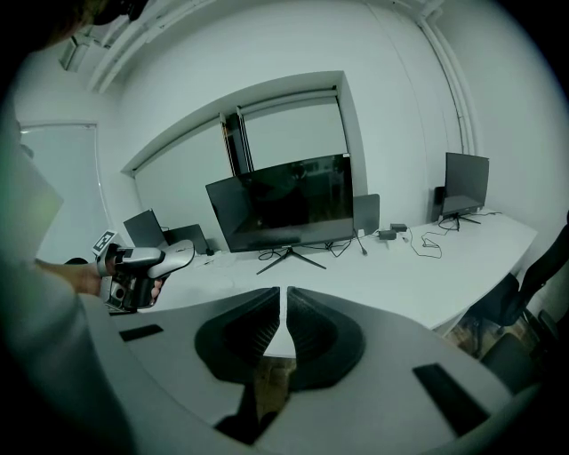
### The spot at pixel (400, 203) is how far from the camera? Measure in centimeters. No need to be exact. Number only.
67

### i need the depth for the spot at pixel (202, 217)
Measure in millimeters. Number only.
1007

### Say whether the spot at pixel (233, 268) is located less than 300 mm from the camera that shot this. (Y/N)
N

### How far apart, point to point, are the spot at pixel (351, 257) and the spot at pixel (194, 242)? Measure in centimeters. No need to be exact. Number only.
102

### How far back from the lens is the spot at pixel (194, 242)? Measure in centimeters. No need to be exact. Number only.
88

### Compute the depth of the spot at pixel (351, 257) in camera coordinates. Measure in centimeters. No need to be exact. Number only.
58

